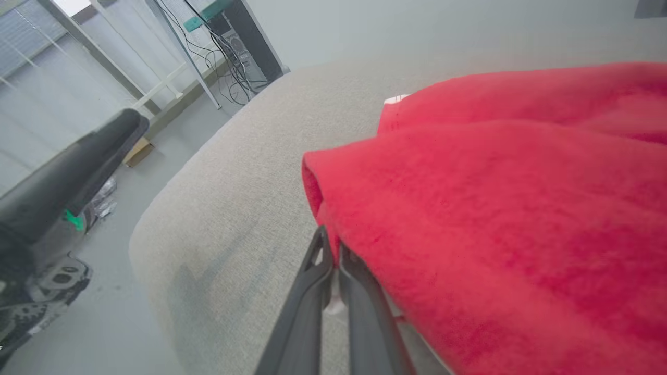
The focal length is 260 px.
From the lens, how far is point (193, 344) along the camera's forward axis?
0.22 metres

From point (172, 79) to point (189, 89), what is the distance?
0.467ft

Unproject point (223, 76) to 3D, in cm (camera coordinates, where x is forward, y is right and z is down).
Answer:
(216.9, -93.2, -112.6)

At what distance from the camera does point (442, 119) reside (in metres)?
0.19

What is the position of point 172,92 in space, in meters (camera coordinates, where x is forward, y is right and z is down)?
(2.105, -1.328, -0.960)

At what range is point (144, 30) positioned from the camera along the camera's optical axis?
6.177 feet

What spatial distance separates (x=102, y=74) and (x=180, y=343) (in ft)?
7.96

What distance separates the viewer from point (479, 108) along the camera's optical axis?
17.6cm

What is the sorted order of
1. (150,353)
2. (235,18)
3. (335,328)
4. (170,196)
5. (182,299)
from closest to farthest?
(335,328) → (182,299) → (170,196) → (150,353) → (235,18)

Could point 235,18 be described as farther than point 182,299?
Yes

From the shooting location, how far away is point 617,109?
13.2 cm

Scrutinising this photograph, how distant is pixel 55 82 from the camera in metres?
1.63

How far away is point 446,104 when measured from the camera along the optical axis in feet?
0.65

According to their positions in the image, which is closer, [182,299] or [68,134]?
[182,299]

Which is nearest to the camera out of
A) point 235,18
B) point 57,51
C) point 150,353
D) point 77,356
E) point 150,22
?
point 150,353

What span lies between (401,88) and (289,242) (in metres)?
0.21

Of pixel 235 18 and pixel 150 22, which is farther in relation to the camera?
pixel 150 22

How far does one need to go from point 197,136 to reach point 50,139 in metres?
1.06

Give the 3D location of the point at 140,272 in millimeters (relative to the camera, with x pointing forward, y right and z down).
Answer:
(331, -251, 84)

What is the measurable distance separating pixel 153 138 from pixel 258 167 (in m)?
2.20

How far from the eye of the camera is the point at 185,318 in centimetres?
23.6

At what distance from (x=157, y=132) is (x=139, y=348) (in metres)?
1.79

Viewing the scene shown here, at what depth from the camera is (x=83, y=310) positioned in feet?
3.36
